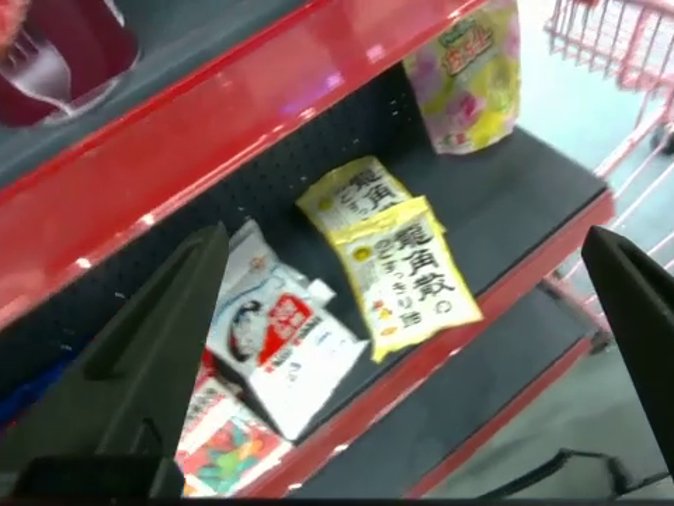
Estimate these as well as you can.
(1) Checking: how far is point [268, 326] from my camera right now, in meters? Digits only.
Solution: 0.550
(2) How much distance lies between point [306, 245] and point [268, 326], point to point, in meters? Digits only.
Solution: 0.143
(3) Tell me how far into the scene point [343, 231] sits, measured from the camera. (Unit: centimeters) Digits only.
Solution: 62.4
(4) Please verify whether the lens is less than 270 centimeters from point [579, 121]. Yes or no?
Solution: yes
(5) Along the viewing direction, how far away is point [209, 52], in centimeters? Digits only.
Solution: 19.4
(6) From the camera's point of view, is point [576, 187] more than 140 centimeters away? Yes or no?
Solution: no
